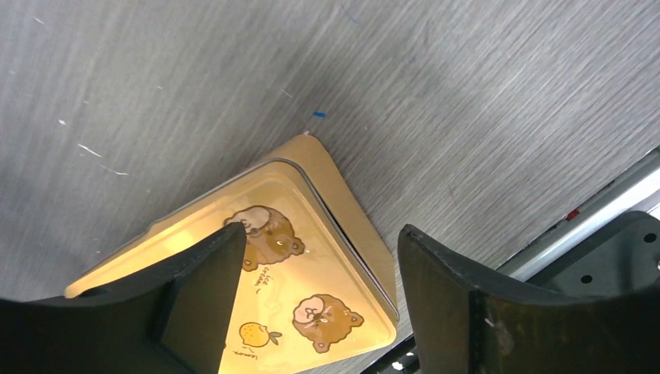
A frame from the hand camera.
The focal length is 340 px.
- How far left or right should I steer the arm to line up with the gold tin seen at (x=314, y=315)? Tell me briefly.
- About 0.003 m left.
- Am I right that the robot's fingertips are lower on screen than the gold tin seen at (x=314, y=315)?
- No.
